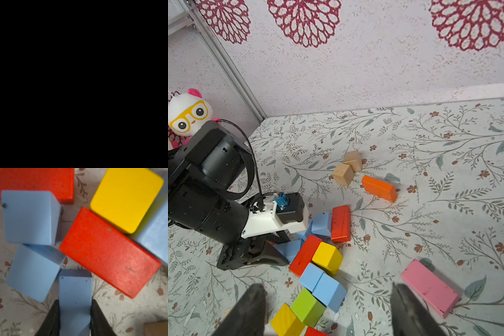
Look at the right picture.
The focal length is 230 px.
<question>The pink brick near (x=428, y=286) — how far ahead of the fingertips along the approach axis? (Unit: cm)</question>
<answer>Roughly 12.6 cm ahead of the tips.</answer>
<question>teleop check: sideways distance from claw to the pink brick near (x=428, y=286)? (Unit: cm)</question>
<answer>My estimate is 11.7 cm to the right.</answer>
